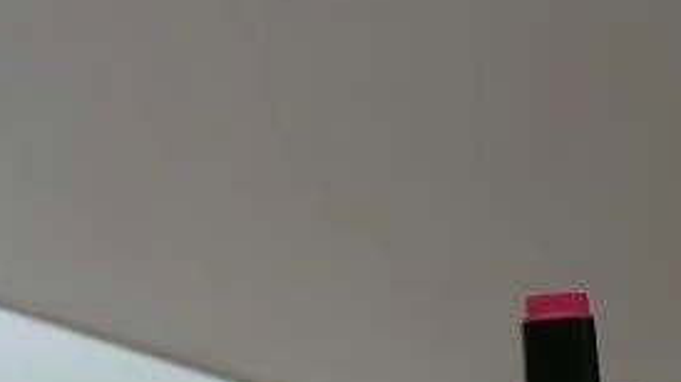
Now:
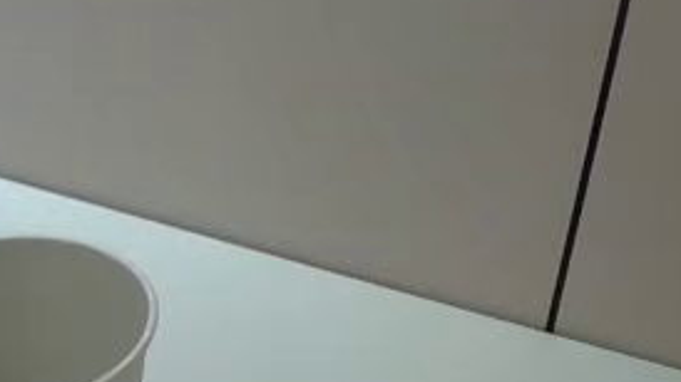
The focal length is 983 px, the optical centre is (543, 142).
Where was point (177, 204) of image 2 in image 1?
out of view
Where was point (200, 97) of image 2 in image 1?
[380, 275]
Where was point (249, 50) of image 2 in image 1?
[442, 226]
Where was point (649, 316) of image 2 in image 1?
out of view
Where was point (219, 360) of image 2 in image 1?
out of view
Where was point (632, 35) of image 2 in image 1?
out of view
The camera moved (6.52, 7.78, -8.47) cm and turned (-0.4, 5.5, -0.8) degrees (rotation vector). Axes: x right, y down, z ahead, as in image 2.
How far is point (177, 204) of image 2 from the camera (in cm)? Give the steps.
Match in image 1: out of view, so can't triangulate
Depth ≈ 54.1 cm
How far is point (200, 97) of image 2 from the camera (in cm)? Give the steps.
Match in image 1: (380, 275)
Lens distortion: small
Corrected for the turn = (380, 275) rotated by (0.4, -5.5, 0.8) degrees = (280, 268)
Parallax in y = 268 - 97 = 171 px
Pixels from centre = 268 - 142 = 126 px
Depth = (focal length * move down - pixels from centre * move ahead) / parallax = (983 * 7.78 - 126 * (-8.47)) / 171 = (7647.74 - (-1067.22)) / 171 = 8714.96 / 171 = 51.0 cm
